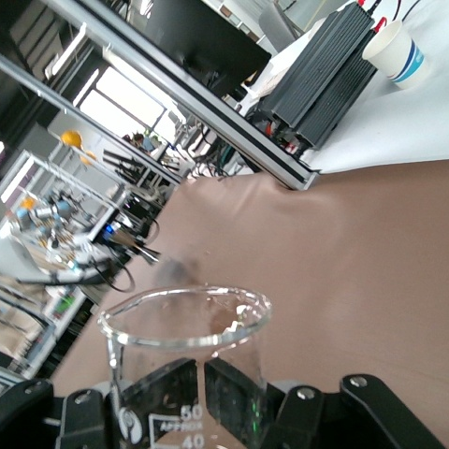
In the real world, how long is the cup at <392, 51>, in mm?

Best guess, 101 mm.

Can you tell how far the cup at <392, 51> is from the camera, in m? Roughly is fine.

It's about 0.53 m away.

